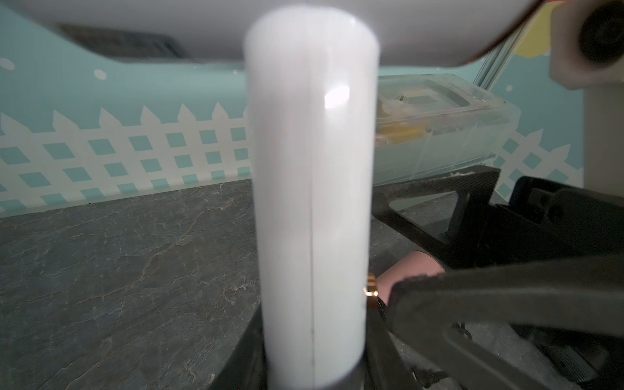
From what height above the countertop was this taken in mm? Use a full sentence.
The lens's height over the countertop is 360 mm.

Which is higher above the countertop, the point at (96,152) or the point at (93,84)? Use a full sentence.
The one that's higher is the point at (93,84).

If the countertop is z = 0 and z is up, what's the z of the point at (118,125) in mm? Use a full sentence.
The point at (118,125) is 125 mm above the countertop.

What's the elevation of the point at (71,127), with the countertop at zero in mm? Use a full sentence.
The point at (71,127) is 126 mm above the countertop.

